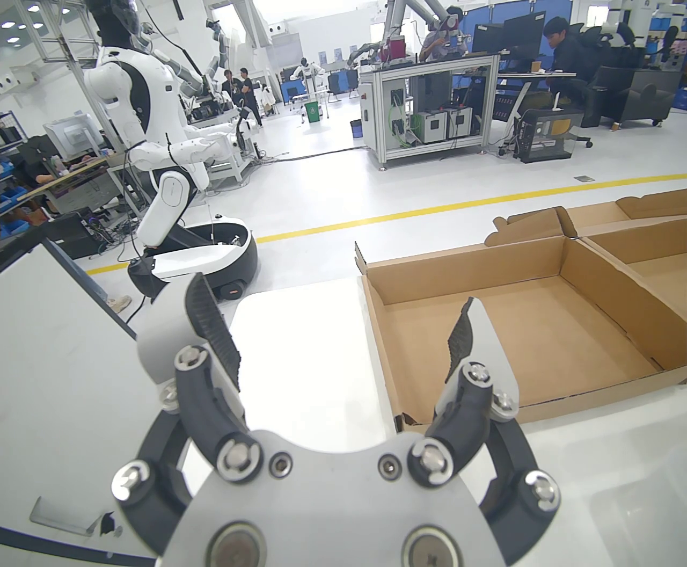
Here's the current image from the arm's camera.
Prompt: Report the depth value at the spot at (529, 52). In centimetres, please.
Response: approx. 206.1 centimetres

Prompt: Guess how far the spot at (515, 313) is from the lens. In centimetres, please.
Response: approx. 35.9 centimetres

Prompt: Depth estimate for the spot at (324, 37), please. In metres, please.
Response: approx. 4.660 metres

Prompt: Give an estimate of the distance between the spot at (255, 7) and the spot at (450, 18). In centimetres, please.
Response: approx. 438.6 centimetres

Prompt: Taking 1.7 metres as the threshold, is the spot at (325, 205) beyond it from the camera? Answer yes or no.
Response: yes

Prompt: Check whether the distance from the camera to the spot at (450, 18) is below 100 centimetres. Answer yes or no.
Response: no

